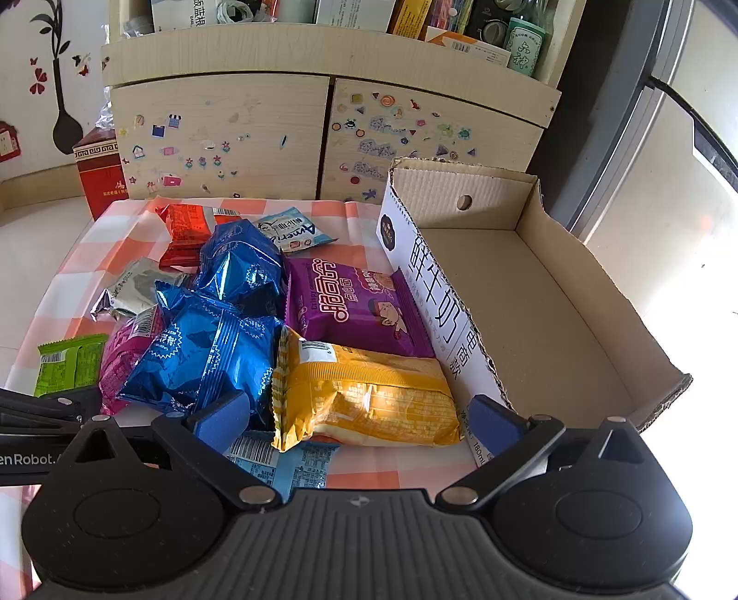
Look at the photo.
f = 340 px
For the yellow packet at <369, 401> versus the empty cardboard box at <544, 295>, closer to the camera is the yellow packet.
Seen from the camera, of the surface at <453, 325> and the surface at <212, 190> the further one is the surface at <212, 190>.
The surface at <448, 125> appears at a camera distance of 345 mm.
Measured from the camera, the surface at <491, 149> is 369 mm away.
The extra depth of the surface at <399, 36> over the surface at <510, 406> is 93 mm.
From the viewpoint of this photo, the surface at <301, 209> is 386 mm away.
